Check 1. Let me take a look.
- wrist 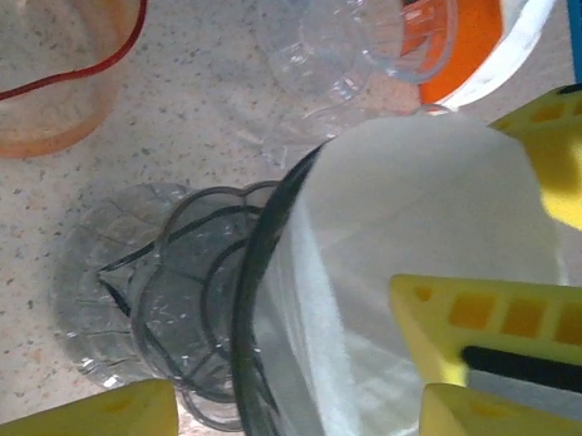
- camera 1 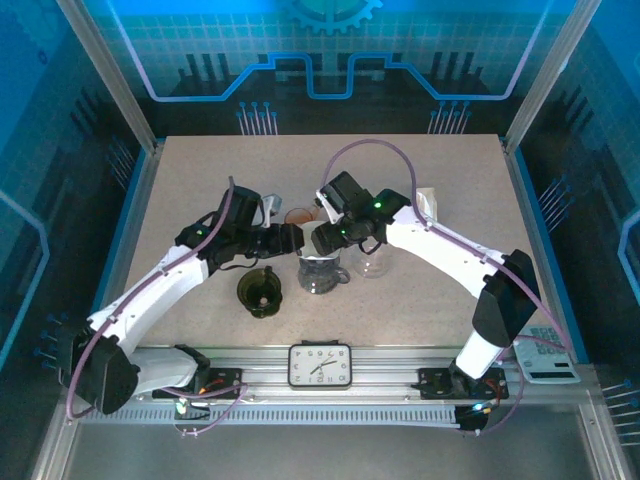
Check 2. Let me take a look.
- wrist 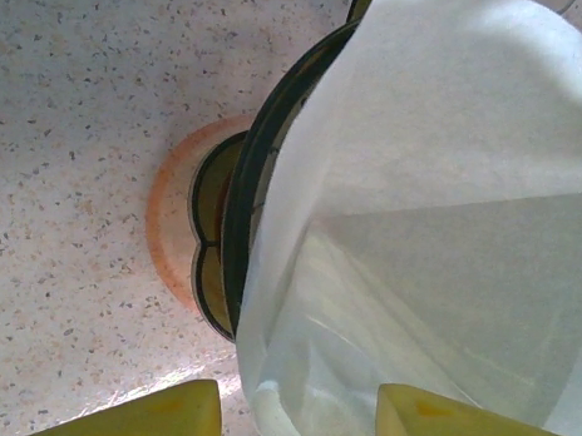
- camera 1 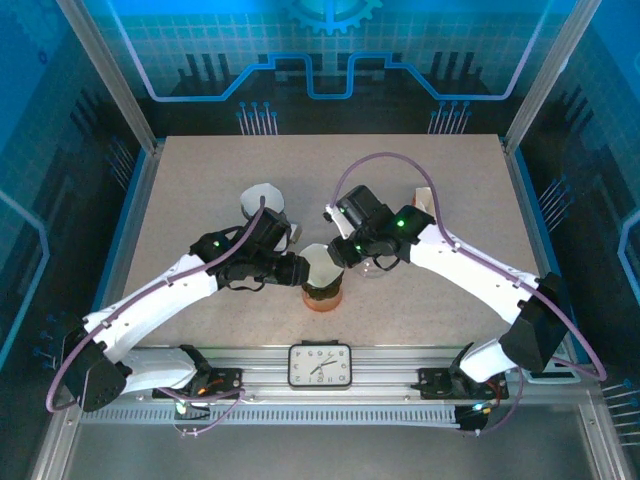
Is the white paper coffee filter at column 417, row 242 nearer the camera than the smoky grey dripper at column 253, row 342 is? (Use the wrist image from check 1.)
no
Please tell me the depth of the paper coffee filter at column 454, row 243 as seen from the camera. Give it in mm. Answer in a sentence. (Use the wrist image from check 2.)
It's roughly 141 millimetres from the lens.
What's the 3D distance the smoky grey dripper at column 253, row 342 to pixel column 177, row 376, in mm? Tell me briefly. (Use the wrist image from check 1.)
Straight line: 77 millimetres.
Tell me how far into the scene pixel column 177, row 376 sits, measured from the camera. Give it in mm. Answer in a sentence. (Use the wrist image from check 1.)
That's 170 millimetres.
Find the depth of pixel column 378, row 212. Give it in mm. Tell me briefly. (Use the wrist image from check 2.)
Around 151 millimetres.
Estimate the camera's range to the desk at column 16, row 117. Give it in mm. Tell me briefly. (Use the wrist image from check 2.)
Estimated at 216 millimetres.
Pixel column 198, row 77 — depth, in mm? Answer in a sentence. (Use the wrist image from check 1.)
The depth is 291 millimetres.
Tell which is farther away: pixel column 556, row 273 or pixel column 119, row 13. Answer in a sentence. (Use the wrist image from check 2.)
Pixel column 119, row 13 is the farther one.
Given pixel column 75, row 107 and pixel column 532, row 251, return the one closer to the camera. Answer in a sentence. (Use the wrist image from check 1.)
Pretty sure it's pixel column 532, row 251.
